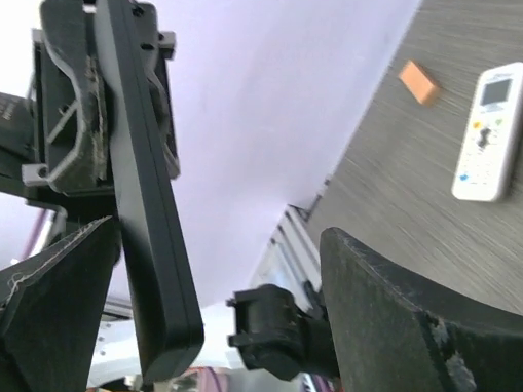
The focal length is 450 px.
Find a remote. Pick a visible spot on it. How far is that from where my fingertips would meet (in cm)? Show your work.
Where the fingertips would meet: at (215, 233), depth ≈ 14.9 cm
Remote: at (483, 171), depth ≈ 40.0 cm
Ahead = object depth - fingertip depth = 40.0 - 14.9 = 25.1 cm
Right of the fingertips ≈ 23.8 cm
Down from the fingertips ≈ -2.7 cm
Straight-line distance = √(ahead² + right² + down²) = √(25.1² + 23.8² + (-2.7)²) = 34.7 cm
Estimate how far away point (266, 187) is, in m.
0.779
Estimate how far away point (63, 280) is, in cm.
10.2
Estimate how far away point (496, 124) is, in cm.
40.2
